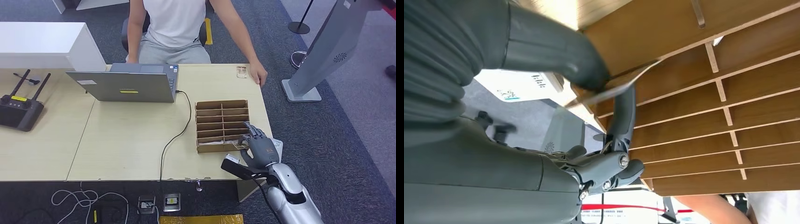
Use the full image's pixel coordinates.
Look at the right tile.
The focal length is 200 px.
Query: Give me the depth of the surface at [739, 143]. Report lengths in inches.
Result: 6.7 inches from the camera.
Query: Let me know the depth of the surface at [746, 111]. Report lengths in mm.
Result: Estimated at 155 millimeters.
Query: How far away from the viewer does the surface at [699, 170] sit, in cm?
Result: That's 20.0 centimeters.
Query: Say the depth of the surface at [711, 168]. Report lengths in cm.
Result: I'd estimate 19.5 centimeters.
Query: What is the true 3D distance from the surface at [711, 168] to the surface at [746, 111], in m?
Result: 0.068 meters or so.
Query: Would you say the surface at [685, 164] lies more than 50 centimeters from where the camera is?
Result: No
